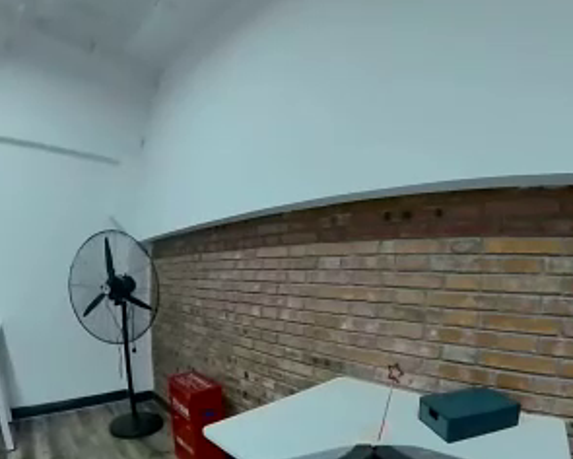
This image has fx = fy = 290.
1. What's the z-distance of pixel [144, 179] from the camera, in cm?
about 268.5 cm
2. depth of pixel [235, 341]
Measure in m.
about 1.571 m
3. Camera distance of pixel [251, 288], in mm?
about 1531 mm
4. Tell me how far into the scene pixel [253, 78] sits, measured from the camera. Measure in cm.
about 164.3 cm
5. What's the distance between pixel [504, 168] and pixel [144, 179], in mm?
about 2736 mm
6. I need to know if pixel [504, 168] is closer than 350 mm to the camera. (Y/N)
N
